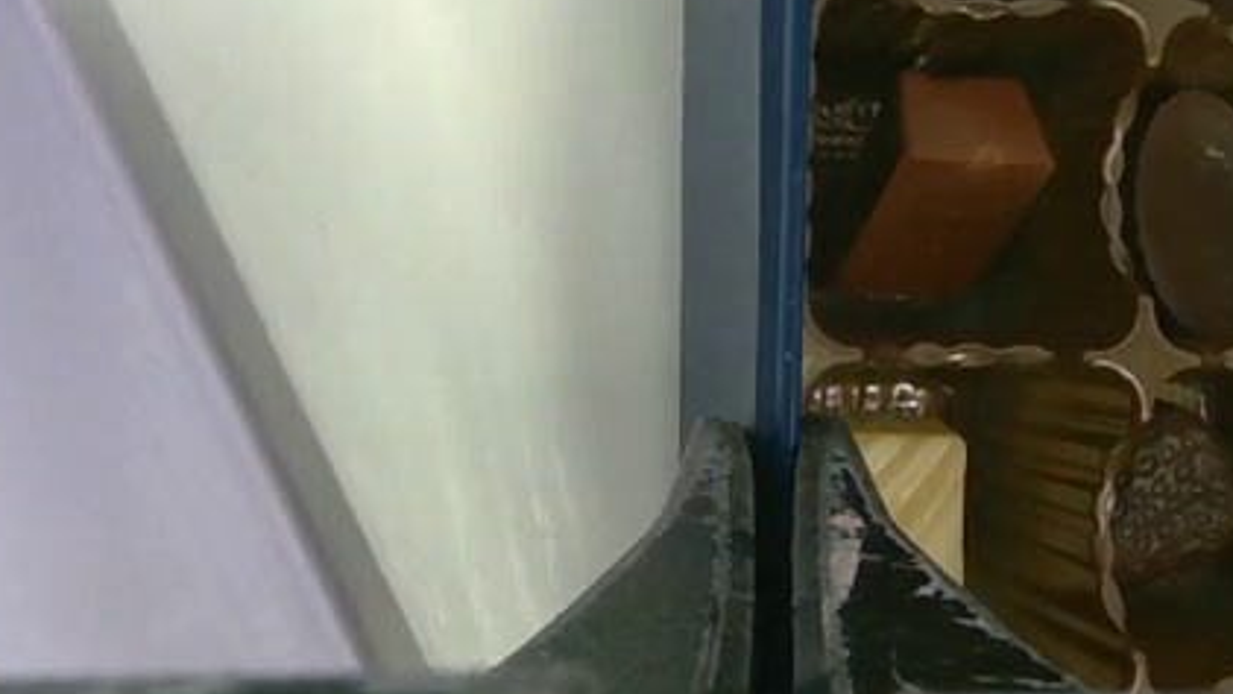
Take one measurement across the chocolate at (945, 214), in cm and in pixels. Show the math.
Real size ≈ 3.0 cm
Opposite edges: (918, 296), (991, 80)
Apparent size = sqrt((991 - 918)^2 + (296 - 80)^2) = 228 px
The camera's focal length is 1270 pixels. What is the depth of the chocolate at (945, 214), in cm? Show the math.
Depth = focal length * real size / apparent size = 1270 * 3.0 / 228 = 16.7 cm
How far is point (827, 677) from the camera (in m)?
0.077
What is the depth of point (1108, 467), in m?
0.159
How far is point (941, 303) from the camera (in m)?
0.175
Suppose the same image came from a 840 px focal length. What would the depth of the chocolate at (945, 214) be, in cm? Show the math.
Depth = focal length * real size / apparent size = 840 * 3.0 / 228 = 11.1 cm
